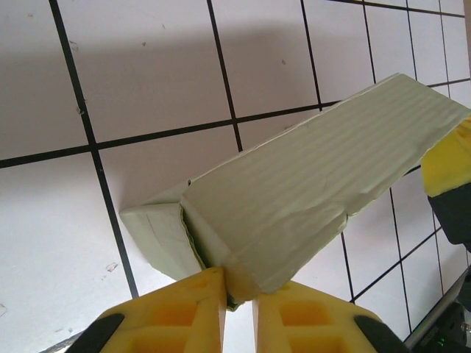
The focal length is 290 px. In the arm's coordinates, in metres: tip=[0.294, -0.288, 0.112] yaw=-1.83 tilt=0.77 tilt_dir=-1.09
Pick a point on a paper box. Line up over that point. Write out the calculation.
Paper box: pixel (259, 215)
Spot straight below the gripper: (188, 261)
Error right in the image ≈ 0.004 m
Error up in the image ≈ 0.023 m
Image right, in the arm's axes = (cos(yaw), sin(yaw)) = (cos(-1.83), sin(-1.83)) = (-0.256, -0.967)
Image up, in the arm's axes = (-sin(yaw), cos(yaw)) = (0.967, -0.256)
Move = error right × image right + error up × image up = 0.004 × (-0.256, -0.967) + 0.023 × (0.967, -0.256) = (0.021, -0.010) m
Goal = tip + move = (0.294, -0.288) + (0.021, -0.010) = (0.315, -0.298) m
Distance to move = √(0.021² + (-0.010)²) = 0.023 m
Lined up before moving (within 0.02 m)? 0.023 ≥ 0.02, so no
